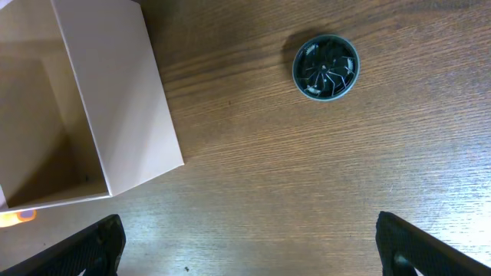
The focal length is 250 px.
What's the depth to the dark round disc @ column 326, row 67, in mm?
197 mm

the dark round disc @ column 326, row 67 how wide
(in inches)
2.0 in

